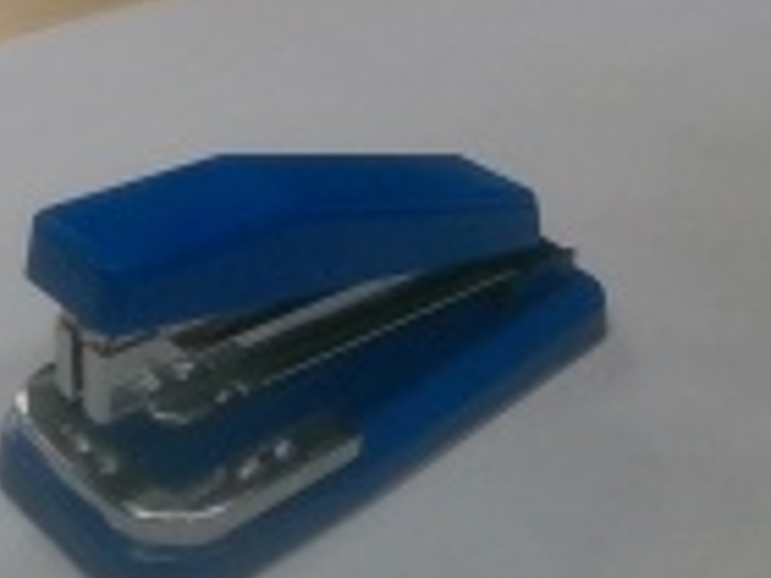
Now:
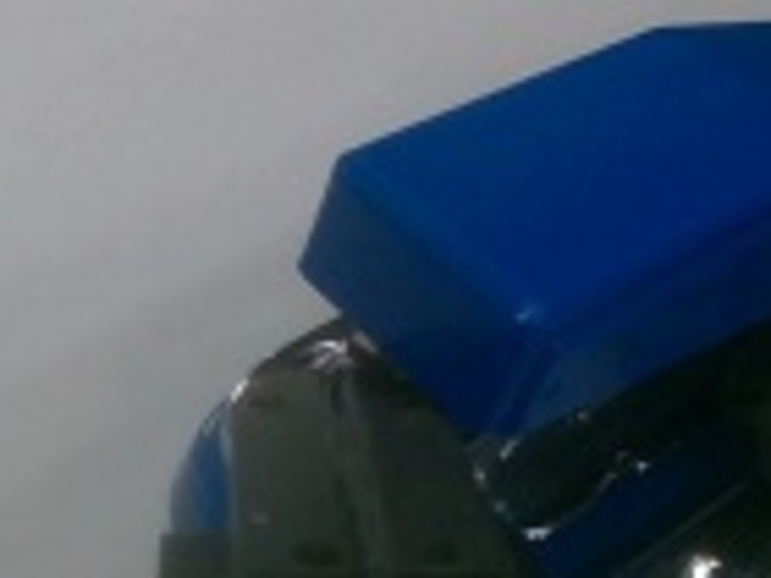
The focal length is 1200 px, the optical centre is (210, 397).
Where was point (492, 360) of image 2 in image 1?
[105, 297]
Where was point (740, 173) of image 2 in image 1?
[244, 213]
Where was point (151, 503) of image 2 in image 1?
out of view
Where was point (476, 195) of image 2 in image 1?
[103, 226]
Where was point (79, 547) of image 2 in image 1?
out of view
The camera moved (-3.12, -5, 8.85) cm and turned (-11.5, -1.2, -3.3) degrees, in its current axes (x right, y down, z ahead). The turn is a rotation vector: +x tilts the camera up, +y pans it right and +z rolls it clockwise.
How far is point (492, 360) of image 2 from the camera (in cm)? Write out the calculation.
Match in image 1: (105, 297)
Lens distortion: small
With the camera's turn undone = (105, 297) rotated by (11.5, 1.2, 3.3) degrees = (140, 42)
Shift in x = 140 − 492 = -352 px
Pixels from centre = 140 − 210 = -70 px
Depth = (focal length × move right − pixels from centre × move ahead) / shift = (1200 × (-3.12) − (-70) × 8.85) / (-352) = (-3744 − (-619.5)) / (-352) = -3124.5 / (-352) = 8.9 cm
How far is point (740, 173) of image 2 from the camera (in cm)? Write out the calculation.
Match in image 1: (244, 213)
Lens distortion: small
With the camera's turn undone = (244, 213) rotated by (11.5, 1.2, 3.3) degrees = (290, -42)
Shift in x = 290 − 740 = -450 px
Pixels from centre = 290 − 210 = 80 px
Depth = (focal length × move right − pixels from centre × move ahead) / shift = (1200 × (-3.12) − 80 × 8.85) / (-450) = (-3744 − 708) / (-450) = -4452 / (-450) = 9.9 cm
